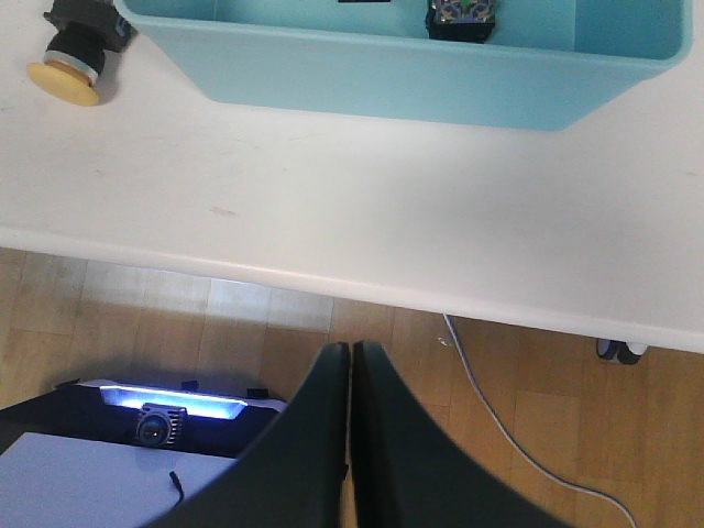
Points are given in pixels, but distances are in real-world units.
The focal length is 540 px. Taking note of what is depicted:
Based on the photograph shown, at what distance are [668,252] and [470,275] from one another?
0.386 ft

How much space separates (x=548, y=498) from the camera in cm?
110.2

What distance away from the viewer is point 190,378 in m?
1.095

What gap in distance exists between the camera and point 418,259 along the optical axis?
32.5 centimetres

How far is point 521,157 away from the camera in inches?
13.06

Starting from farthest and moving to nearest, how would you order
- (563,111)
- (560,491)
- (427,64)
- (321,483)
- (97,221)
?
(560,491)
(97,221)
(563,111)
(427,64)
(321,483)

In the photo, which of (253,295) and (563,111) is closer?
(563,111)

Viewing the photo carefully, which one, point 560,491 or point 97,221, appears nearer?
point 97,221

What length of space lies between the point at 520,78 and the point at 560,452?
3.483ft

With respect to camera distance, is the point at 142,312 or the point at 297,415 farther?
the point at 142,312

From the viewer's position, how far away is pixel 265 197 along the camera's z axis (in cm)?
32.9

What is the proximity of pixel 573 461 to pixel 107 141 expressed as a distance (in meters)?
1.113

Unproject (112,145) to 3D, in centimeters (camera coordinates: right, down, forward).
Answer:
(-14.3, -6.4, 33.1)

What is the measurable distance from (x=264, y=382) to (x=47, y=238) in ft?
2.706

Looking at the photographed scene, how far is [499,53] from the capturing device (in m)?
0.226

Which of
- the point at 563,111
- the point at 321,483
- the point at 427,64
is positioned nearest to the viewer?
the point at 321,483

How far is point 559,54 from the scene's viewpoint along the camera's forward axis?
0.732ft

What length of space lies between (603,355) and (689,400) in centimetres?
20.2

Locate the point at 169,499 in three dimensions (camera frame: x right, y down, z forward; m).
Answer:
(-0.236, 0.329, 0.722)

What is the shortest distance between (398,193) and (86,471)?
0.665 meters

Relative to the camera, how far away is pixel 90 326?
43.42 inches

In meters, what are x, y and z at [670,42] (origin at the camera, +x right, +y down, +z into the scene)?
(0.135, -0.087, 0.228)

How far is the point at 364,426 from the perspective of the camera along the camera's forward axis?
86 millimetres
